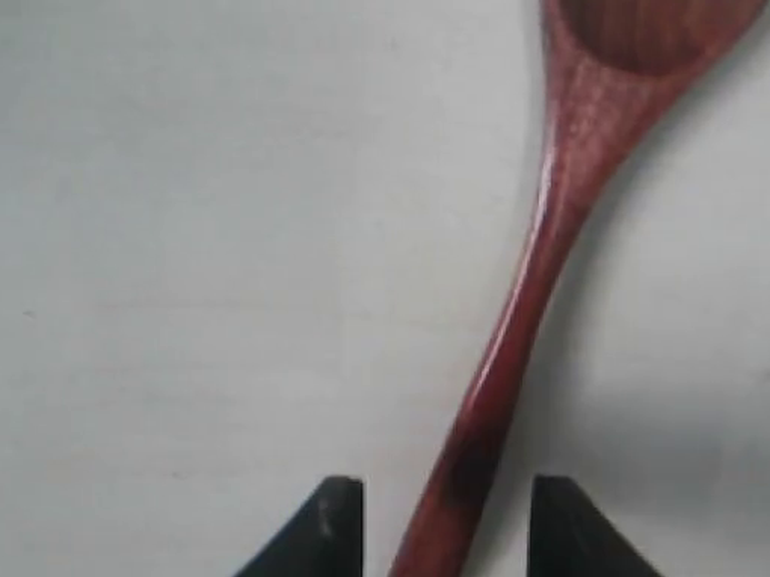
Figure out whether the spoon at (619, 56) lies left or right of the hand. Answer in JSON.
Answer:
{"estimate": "right"}
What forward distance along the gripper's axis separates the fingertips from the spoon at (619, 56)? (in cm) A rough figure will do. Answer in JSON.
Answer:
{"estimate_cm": 3}
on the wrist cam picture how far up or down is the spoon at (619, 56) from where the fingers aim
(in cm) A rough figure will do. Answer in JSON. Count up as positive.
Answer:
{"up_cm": 7}
